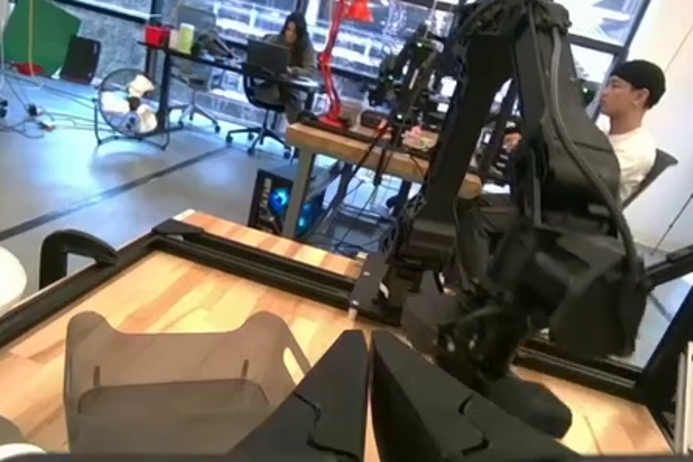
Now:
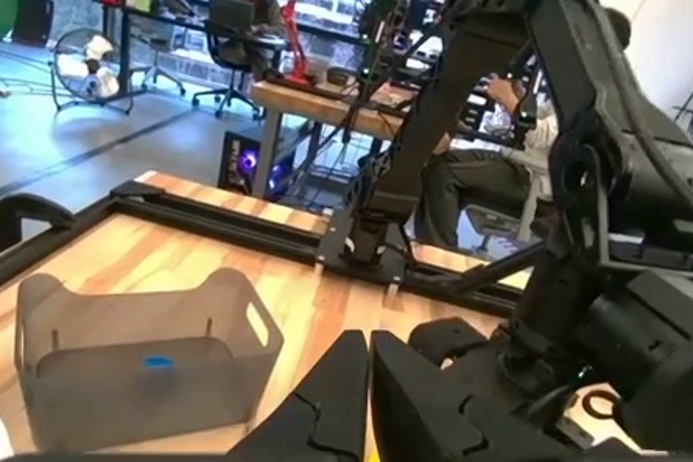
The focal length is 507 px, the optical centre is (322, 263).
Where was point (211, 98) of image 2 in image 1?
[244, 136]
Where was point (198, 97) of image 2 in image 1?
[232, 134]
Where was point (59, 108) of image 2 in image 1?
[100, 142]
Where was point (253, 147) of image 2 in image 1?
[284, 185]
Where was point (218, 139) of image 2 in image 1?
[251, 176]
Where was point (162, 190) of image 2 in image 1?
[201, 229]
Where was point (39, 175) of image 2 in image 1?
[78, 205]
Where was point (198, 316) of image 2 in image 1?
[235, 357]
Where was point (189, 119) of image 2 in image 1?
[222, 155]
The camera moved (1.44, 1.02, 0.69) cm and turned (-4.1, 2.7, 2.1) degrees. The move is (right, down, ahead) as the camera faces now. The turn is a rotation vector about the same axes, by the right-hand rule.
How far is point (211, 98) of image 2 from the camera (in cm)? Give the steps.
Match in image 1: (244, 136)
Lens distortion: small
Without the rotation = (244, 136) rotated by (4.1, -2.7, -2.1) degrees = (212, 99)
Shift in x = 212 - 211 = 1 px, too small to triangulate
Depth by eye: about 475.7 cm
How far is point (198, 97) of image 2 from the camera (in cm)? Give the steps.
Match in image 1: (232, 134)
Lens distortion: small
Without the rotation = (232, 134) rotated by (4.1, -2.7, -2.1) degrees = (199, 97)
Shift in x = 199 - 198 = 1 px, too small to triangulate
Depth by eye: about 469.9 cm
